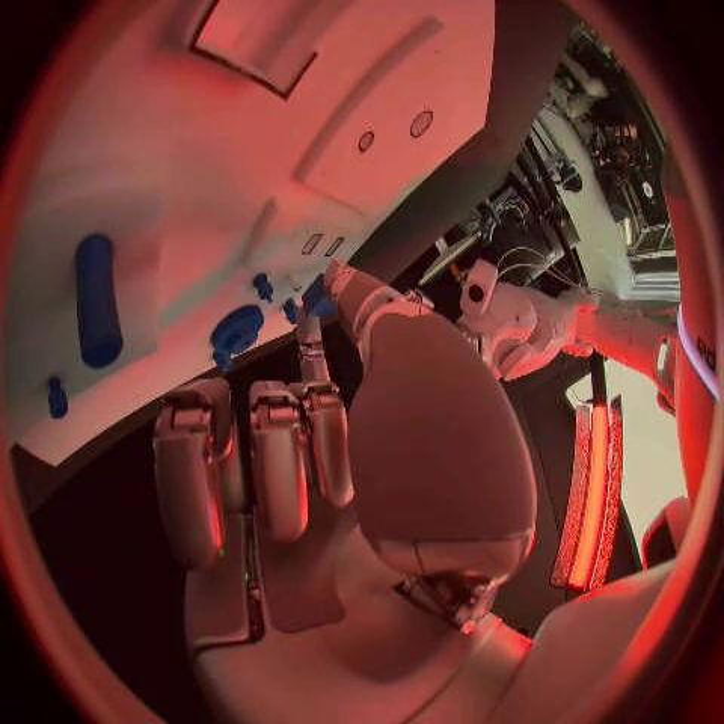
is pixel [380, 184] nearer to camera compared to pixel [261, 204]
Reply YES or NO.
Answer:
NO.
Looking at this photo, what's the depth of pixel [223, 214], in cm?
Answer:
Roughly 9.0 cm.
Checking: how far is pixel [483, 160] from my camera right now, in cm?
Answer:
23.0 cm, roughly.
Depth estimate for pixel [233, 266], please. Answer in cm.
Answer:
Somewhere near 12.9 cm.
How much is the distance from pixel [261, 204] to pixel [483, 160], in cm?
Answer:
Straight line: 35.0 cm.
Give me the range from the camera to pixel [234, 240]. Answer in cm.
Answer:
Pixel [234, 240] sits about 11.2 cm away.
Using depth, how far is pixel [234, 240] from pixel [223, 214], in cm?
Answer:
About 2.2 cm apart.
